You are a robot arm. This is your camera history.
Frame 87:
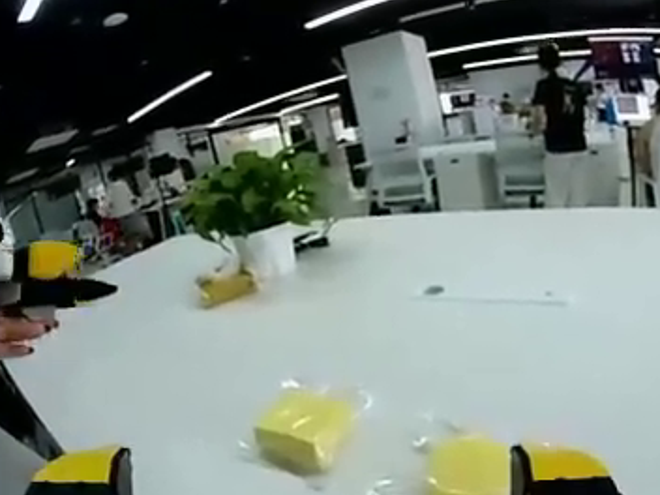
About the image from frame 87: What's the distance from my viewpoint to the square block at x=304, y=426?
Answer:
37.2 centimetres
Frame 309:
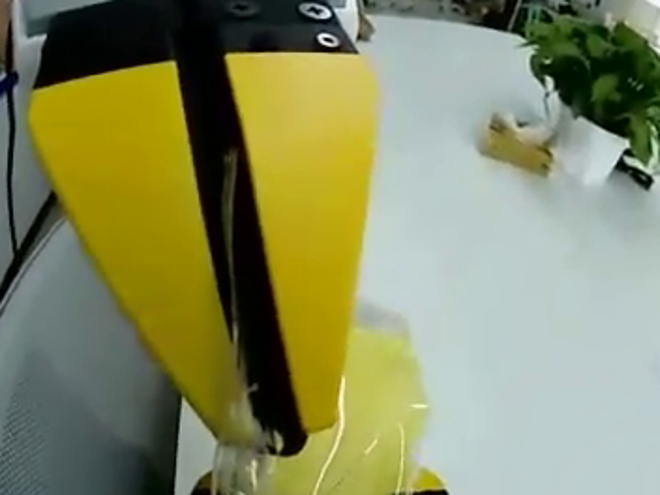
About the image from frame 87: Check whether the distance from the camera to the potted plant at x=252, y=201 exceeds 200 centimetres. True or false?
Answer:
false
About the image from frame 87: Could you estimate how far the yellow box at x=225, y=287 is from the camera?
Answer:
89.2 centimetres
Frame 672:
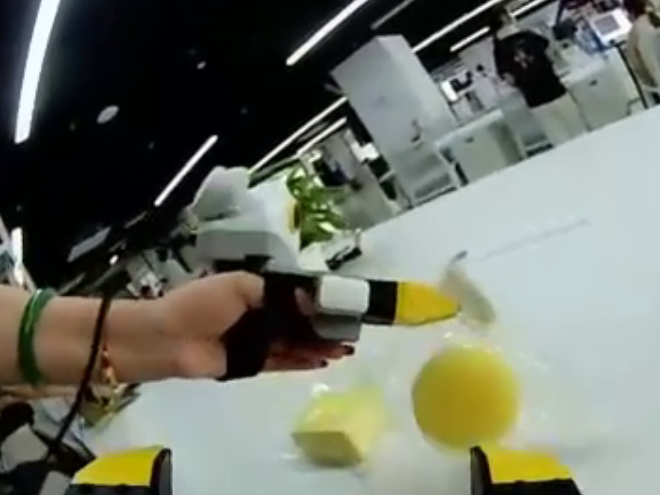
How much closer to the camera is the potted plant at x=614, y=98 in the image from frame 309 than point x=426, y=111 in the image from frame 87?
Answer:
502.4 centimetres
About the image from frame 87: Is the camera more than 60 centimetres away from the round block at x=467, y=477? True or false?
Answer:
false
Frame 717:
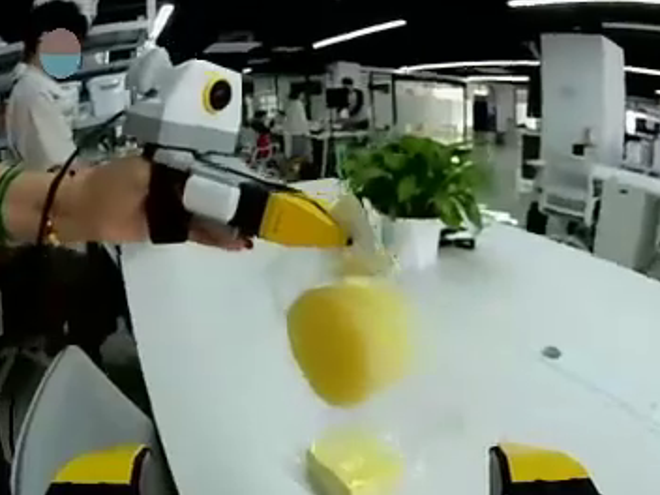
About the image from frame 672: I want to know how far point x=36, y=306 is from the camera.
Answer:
22.3 centimetres
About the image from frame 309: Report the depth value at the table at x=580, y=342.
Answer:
40.2 centimetres
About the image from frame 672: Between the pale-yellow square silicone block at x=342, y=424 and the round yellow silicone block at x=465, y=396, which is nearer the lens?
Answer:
the round yellow silicone block
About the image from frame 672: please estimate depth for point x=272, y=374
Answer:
70.2 centimetres
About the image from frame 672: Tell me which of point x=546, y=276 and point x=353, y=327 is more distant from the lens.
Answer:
point x=546, y=276
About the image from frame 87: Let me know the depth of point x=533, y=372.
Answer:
41.9 centimetres
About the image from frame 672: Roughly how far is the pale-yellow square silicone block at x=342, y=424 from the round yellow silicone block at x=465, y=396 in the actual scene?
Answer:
15.9 centimetres
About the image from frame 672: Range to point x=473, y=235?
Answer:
76.8 centimetres
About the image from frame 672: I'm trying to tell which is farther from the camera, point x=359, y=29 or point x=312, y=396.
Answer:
point x=359, y=29
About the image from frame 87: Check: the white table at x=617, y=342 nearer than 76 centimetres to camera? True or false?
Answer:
true
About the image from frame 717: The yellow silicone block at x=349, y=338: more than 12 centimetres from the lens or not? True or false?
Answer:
true
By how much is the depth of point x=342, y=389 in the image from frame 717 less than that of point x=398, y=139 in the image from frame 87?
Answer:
534.1 centimetres
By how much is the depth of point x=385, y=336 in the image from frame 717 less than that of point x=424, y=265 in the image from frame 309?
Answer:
26.8 centimetres
